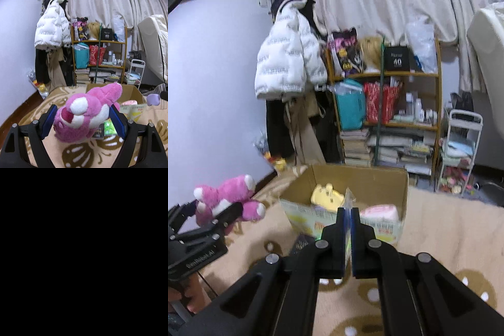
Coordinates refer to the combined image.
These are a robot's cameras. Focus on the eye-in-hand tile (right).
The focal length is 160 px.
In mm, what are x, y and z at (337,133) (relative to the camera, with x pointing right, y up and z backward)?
(9, 264, -1192)

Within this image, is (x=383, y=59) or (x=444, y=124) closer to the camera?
(x=383, y=59)

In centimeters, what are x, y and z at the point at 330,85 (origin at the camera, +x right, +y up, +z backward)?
(-4.0, 54.0, -94.5)

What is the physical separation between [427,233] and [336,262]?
324mm

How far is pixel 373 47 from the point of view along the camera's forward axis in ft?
2.42

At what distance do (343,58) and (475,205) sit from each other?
999 millimetres

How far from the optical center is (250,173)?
1211mm

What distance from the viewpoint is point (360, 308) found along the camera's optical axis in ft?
0.64

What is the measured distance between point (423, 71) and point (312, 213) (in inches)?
35.88

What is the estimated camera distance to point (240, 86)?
37.69 inches

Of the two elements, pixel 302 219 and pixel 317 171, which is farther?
pixel 317 171

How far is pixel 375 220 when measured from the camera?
0.23 meters

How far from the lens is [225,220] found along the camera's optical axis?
0.14 metres

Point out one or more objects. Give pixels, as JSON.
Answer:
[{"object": "clear plastic bag", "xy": [348, 199]}]

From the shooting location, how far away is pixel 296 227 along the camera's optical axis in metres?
0.34

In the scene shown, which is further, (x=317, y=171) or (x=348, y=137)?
(x=348, y=137)

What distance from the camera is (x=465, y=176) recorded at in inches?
36.30

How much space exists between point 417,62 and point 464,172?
880 mm
